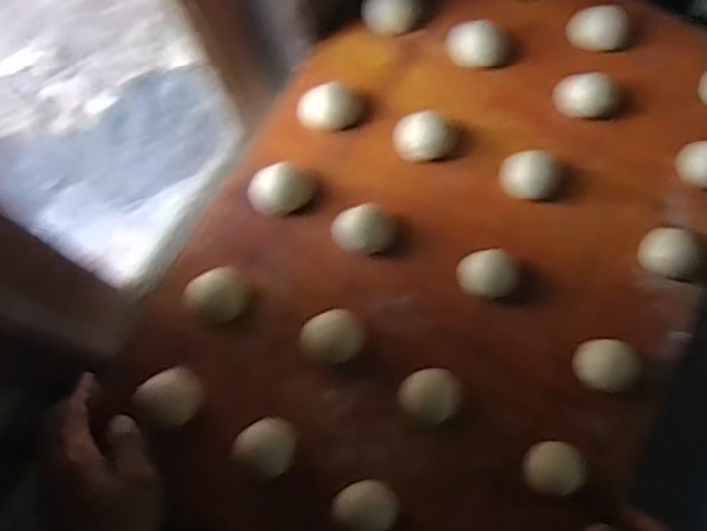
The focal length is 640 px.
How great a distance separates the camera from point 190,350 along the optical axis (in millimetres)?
547

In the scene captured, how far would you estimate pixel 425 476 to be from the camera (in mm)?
514

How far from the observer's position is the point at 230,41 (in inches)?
26.32

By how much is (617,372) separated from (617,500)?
10.2cm

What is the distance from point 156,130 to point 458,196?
4.098 feet

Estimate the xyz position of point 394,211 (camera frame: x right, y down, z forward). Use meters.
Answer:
(0.038, -0.047, 0.579)

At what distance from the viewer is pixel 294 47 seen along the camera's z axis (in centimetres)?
62.7

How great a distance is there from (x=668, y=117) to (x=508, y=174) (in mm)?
166

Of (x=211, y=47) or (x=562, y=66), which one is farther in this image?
(x=211, y=47)

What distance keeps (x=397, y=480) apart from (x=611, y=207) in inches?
12.00

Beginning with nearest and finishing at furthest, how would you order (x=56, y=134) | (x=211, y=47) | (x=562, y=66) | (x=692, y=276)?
(x=692, y=276) < (x=562, y=66) < (x=211, y=47) < (x=56, y=134)

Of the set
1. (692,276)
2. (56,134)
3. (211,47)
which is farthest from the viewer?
(56,134)

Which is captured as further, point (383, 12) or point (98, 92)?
point (98, 92)

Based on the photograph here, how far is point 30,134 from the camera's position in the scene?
1736 millimetres

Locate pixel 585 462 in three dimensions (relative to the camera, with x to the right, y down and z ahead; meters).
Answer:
(0.189, 0.160, 0.492)

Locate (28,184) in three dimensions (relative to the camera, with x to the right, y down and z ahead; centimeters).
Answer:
(-79.2, -19.5, 173.5)

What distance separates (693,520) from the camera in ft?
1.71

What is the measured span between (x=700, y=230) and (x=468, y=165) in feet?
0.70

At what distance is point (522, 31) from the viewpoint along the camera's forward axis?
2.019 ft

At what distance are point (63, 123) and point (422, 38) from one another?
1342 millimetres

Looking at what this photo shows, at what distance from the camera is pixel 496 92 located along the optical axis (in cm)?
59.6

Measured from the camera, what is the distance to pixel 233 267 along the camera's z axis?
57.1 cm

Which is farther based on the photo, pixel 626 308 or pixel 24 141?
pixel 24 141
